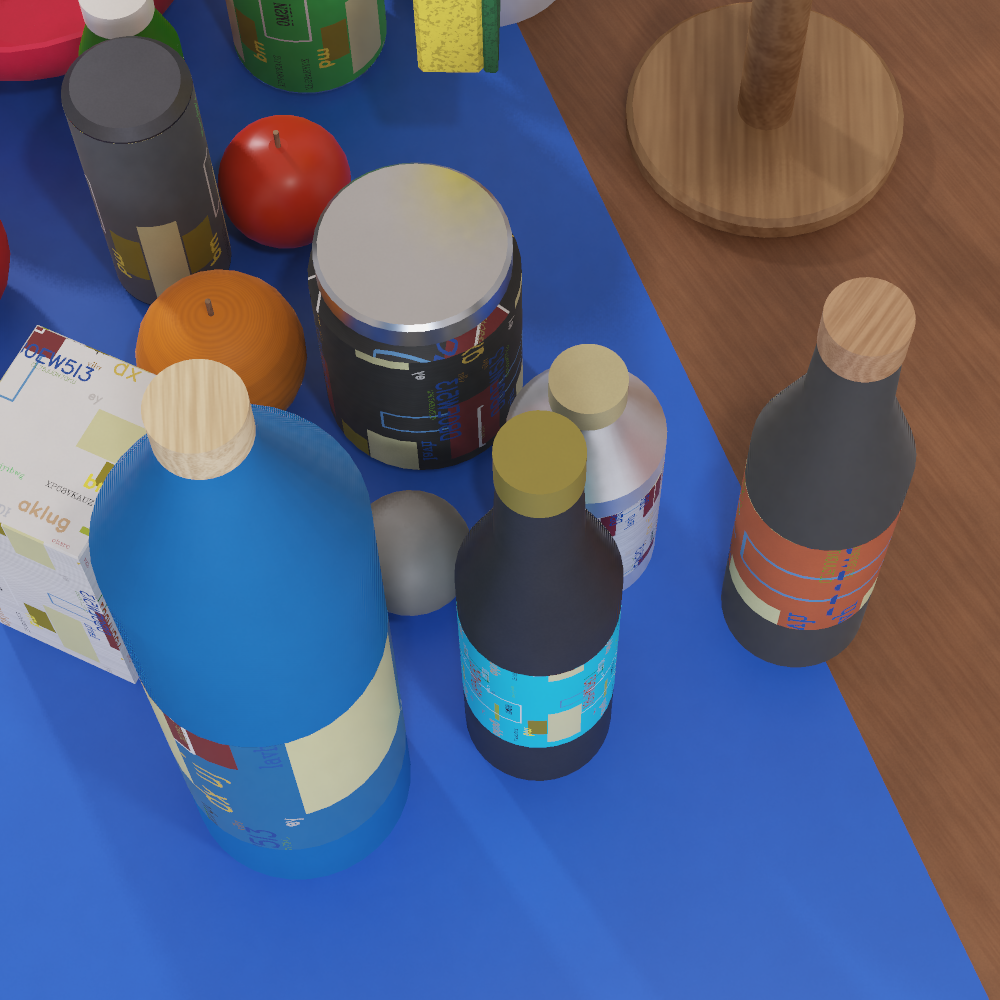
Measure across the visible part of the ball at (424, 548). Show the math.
Real size ≈ 4.9 cm
Opposite edges: (415, 490), (434, 610)
Size in pixels = sqrt((434 - 415)^2 + (610 - 490)^2) = 121 px
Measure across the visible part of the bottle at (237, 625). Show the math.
Real size ≈ 8.7 cm
Opposite edges: (137, 670), (379, 563)
Size in pixels = sqrt((379 - 137)^2 + (670 - 563)^2) = 265 px
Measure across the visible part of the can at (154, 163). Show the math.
Real size ≈ 5.2 cm
Opposite edges: (88, 185), (207, 147)
Size in pixels = sqrt((207 - 88)^2 + (185 - 147)^2) = 125 px
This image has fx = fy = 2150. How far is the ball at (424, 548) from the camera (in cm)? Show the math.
Distance = focal length * real size / size in pixels = 2150 * 4.9 / 121 = 87.1 cm
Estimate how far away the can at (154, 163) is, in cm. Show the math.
Distance = focal length * real size / size in pixels = 2150 * 5.2 / 125 = 89.4 cm
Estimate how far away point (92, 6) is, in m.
0.89
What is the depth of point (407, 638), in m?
0.90
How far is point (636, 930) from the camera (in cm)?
84.3
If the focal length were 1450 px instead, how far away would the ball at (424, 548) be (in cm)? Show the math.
Distance = focal length * real size / size in pixels = 1450 * 4.9 / 121 = 58.7 cm
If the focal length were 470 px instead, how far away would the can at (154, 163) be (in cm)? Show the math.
Distance = focal length * real size / size in pixels = 470 * 5.2 / 125 = 19.6 cm
